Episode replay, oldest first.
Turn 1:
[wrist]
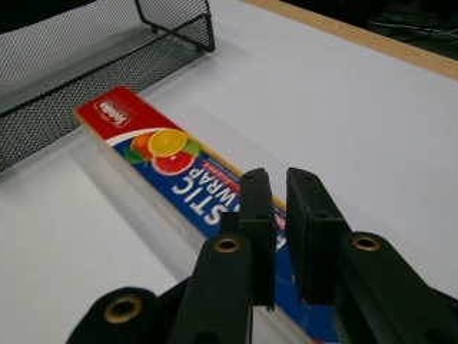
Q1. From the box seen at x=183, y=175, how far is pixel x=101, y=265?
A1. approx. 10.2 cm

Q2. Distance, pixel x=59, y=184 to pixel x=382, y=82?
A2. approx. 36.8 cm

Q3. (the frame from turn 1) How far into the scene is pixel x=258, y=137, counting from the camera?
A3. approx. 32.0 cm

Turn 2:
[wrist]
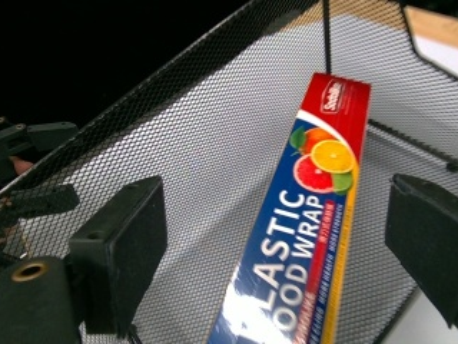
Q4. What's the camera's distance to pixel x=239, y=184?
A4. approx. 32.5 cm

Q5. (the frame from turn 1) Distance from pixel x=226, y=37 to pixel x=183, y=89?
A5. approx. 13.0 cm

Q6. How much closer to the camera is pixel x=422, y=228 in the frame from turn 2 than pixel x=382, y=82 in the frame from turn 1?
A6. 27.8 cm

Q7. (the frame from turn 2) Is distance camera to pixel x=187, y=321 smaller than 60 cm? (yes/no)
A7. yes

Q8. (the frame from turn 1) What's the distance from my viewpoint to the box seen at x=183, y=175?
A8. approx. 22.4 cm

